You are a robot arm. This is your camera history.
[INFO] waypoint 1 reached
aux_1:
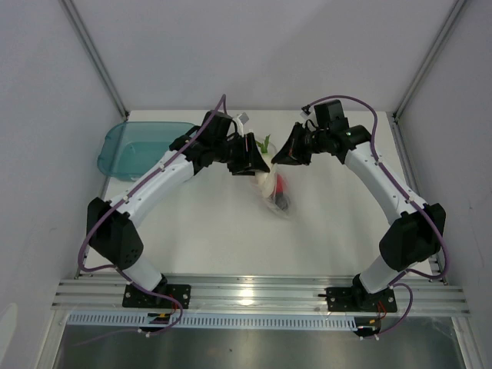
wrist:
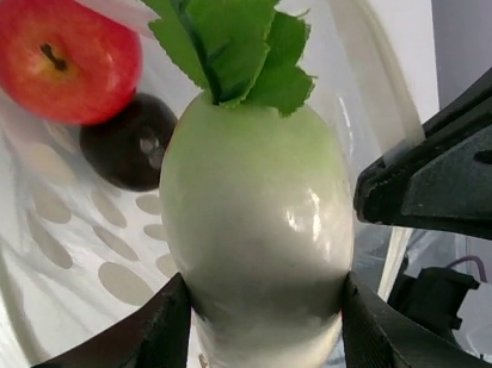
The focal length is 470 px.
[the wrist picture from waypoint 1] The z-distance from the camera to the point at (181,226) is 12.5 centimetres.
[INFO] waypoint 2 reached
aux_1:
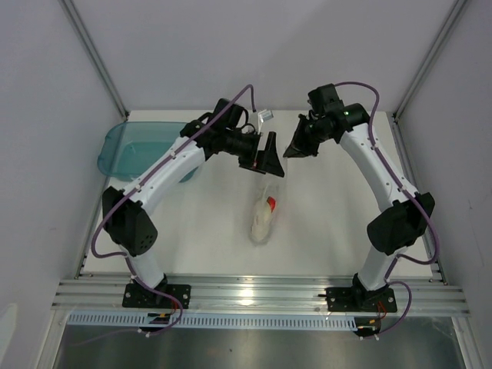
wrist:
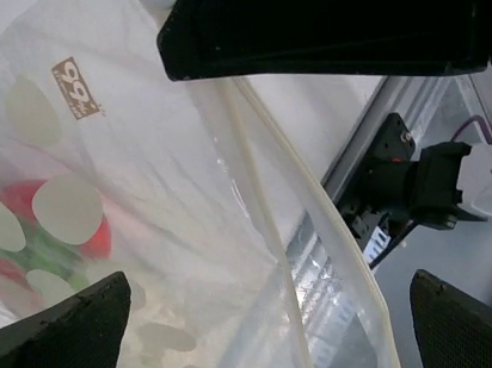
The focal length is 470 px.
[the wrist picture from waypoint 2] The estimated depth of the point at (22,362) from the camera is 8.6 centimetres.
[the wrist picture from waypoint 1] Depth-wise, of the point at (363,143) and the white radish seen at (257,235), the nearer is the white radish seen at (257,235).
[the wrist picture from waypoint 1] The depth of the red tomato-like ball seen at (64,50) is 26.3 centimetres.
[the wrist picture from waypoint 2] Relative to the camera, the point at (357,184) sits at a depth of 54.9 centimetres.
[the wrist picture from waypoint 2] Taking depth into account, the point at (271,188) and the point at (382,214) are 18.2 centimetres apart.
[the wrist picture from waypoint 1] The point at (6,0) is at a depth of 25.8 centimetres.
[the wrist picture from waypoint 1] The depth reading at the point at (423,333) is 8.8 centimetres.
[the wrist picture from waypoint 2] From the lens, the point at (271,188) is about 47.8 centimetres away.
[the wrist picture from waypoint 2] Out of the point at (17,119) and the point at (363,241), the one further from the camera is the point at (363,241).
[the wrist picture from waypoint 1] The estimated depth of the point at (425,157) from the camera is 12.8 centimetres.
